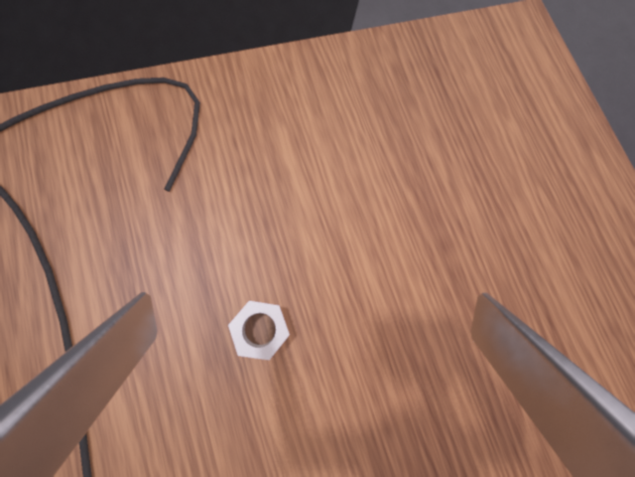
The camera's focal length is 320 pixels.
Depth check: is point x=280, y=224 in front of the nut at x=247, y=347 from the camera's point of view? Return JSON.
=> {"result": false}
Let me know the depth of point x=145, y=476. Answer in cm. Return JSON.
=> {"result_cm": 18}
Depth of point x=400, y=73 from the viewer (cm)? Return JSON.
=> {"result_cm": 27}
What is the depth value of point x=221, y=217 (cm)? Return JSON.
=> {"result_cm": 22}
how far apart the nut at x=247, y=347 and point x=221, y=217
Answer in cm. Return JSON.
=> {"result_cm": 9}
